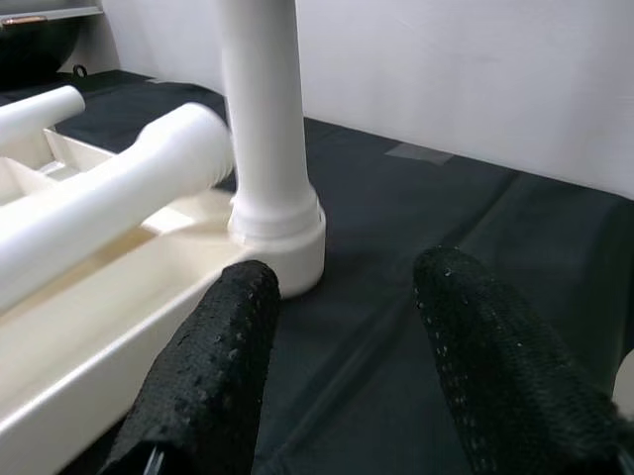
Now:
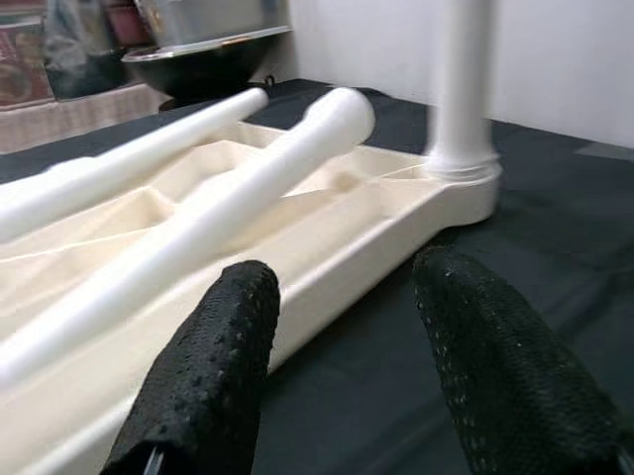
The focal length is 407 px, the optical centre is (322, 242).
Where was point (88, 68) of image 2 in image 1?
out of view
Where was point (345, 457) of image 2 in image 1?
out of view
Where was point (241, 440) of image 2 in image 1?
on the gripper
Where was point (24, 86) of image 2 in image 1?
out of view
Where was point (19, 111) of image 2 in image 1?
out of view
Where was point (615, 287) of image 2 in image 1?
hidden
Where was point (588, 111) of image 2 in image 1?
[396, 113]
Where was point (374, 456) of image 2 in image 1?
out of view
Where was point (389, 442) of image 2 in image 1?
out of view
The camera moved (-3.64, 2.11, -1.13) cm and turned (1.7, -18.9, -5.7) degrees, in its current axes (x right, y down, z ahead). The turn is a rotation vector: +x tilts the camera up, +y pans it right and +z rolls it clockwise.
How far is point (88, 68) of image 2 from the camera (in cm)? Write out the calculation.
In image 1: out of view, so can't triangulate
Depth ≈ 91.2 cm
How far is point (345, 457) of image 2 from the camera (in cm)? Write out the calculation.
In image 1: out of view, so can't triangulate
Depth ≈ 16.3 cm
